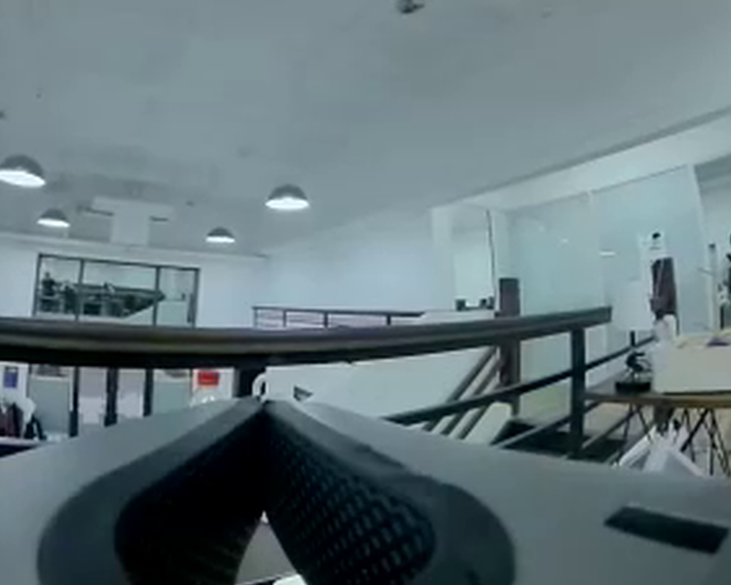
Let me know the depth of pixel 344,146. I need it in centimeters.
approx. 496.9 cm
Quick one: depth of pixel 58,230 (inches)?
approx. 199.4 in
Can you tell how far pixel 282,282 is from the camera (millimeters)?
approx. 6651 mm
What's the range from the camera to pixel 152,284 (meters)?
approx. 5.778 m
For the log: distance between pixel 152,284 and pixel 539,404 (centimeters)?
approx. 562.8 cm
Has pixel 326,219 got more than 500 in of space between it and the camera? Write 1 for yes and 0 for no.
0
